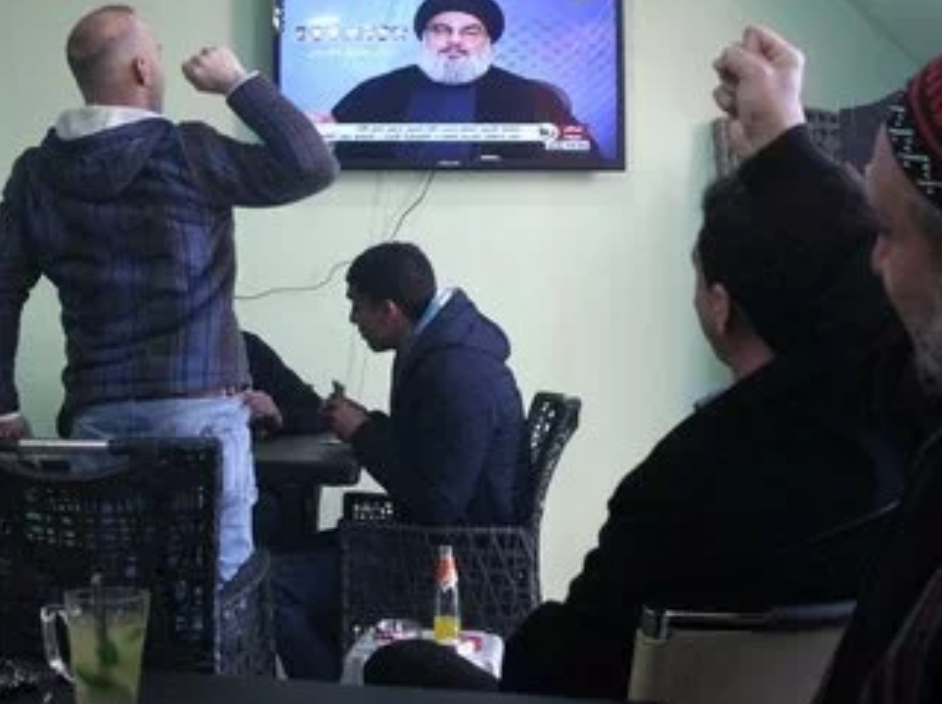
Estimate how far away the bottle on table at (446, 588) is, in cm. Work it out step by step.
Opposite edges: (446, 544), (446, 643)
Physical size ≈ 18.5 cm
Apparent size = 643 - 544 = 99 px
Focal length ≈ 1280 px
Depth = focal length * physical size / apparent size = 1280 * 18.5 / 99 = 239.2 cm
